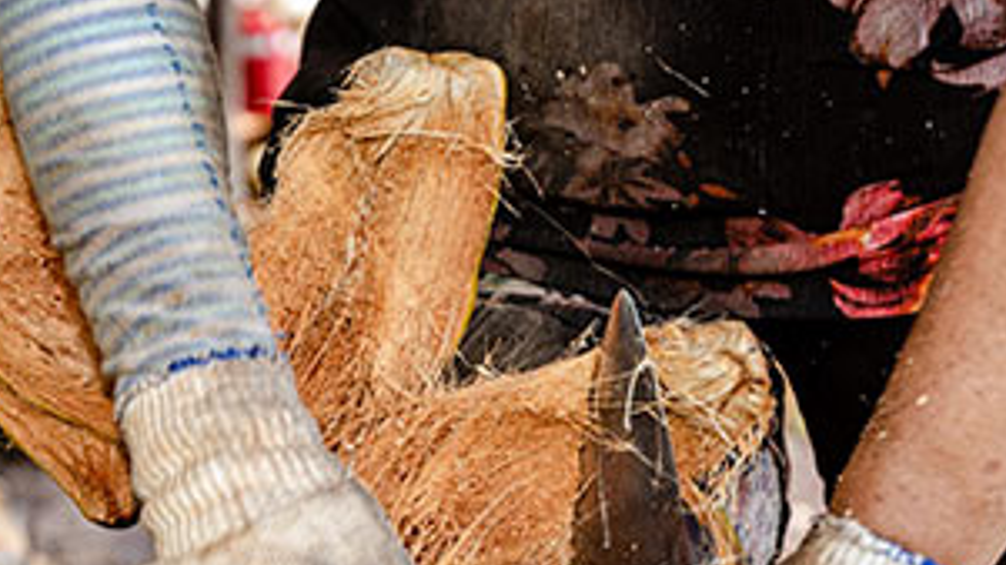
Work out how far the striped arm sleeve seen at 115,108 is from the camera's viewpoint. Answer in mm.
1292 mm.
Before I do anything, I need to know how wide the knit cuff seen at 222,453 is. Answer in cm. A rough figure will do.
8 cm.
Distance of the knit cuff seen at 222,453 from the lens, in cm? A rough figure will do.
124 cm.
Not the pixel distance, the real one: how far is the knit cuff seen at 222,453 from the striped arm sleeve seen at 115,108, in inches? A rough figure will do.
6 in.
